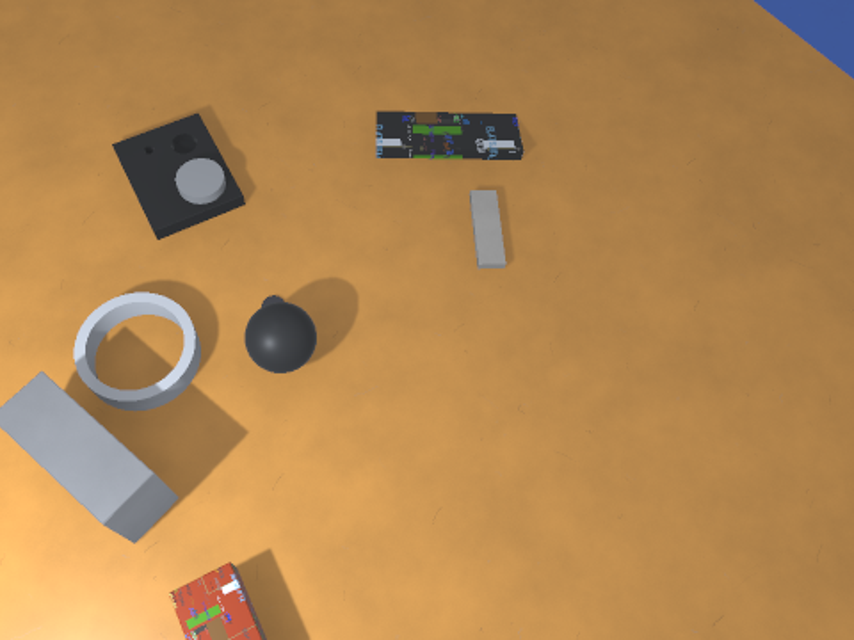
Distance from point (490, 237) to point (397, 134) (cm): 13.9
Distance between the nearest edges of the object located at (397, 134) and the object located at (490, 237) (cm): 4.0
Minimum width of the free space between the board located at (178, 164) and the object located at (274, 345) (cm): 11.9
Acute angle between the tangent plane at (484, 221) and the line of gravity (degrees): 89
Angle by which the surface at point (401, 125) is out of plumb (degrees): 77
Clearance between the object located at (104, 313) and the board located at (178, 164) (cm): 6.3
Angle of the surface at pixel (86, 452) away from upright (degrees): 90
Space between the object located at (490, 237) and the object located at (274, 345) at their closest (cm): 15.7
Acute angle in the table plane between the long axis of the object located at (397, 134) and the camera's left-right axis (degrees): 2
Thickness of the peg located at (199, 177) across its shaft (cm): 4.2
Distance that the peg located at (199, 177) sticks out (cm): 1.0
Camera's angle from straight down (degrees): 26
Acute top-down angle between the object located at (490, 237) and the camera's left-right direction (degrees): 86
